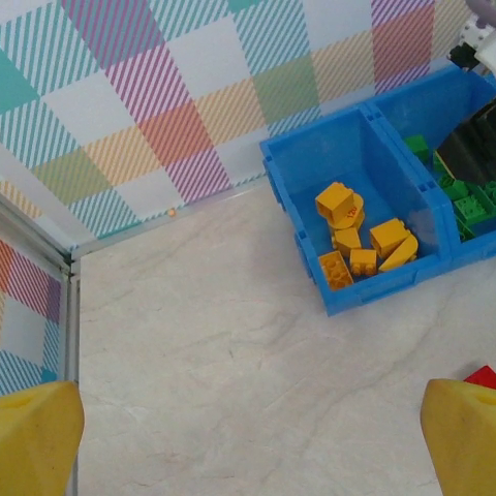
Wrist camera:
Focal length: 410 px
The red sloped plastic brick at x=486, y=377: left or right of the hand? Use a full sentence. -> Compared with the jaws, the red sloped plastic brick at x=486, y=377 is off to the right.
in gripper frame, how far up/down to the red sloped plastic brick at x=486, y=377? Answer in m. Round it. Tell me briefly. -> Shift 0.23 m down.
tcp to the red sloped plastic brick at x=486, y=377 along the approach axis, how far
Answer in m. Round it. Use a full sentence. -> Moving straight along its axis, the tool tip reaches the level of the red sloped plastic brick at x=486, y=377 after 0.24 m.
